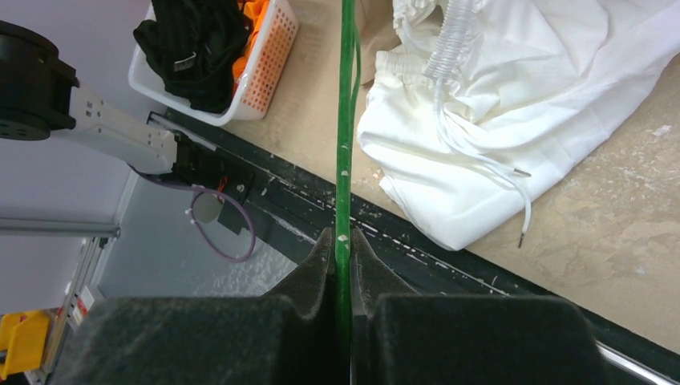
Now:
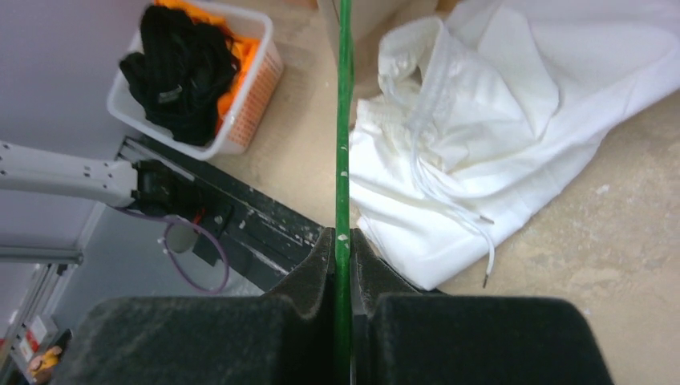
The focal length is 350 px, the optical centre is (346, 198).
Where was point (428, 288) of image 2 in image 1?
[456, 248]
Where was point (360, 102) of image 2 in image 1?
[379, 53]
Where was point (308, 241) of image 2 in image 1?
[330, 205]
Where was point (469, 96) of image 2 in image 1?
[498, 33]
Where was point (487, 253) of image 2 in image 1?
[522, 209]
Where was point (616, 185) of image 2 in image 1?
[678, 124]
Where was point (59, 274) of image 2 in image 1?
[101, 248]
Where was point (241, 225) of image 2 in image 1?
[263, 193]
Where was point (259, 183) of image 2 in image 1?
[279, 149]
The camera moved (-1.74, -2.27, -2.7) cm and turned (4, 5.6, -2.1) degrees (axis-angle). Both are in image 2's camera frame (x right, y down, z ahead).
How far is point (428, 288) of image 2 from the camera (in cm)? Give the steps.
Match in image 1: (456, 248)
Lens distortion: small
Without the rotation = (456, 248) rotated by (-4, -5.6, 2.1) degrees = (418, 275)
Disparity in y = 275 - 288 = -13 px
Pixels from centre = 275 - 198 = 77 px
Depth = (focal length * move down - pixels from centre * move ahead) / disparity = (350 * (-2.27) - 77 * (-2.7)) / (-13) = (-794.5 - (-207.9)) / (-13) = -586.6 / (-13) = 45.1 cm
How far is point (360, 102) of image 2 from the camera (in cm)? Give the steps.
Match in image 1: (379, 53)
Lens distortion: small
Without the rotation = (379, 53) rotated by (-4, -5.6, 2.1) degrees = (349, 82)
Disparity in y = 82 - 102 = -20 px
Pixels from centre = 82 - 198 = -116 px
Depth = (focal length * move down - pixels from centre * move ahead) / disparity = (350 * (-2.27) - (-116) * (-2.7)) / (-20) = (-794.5 - 313.2) / (-20) = -1107.7 / (-20) = 55.4 cm
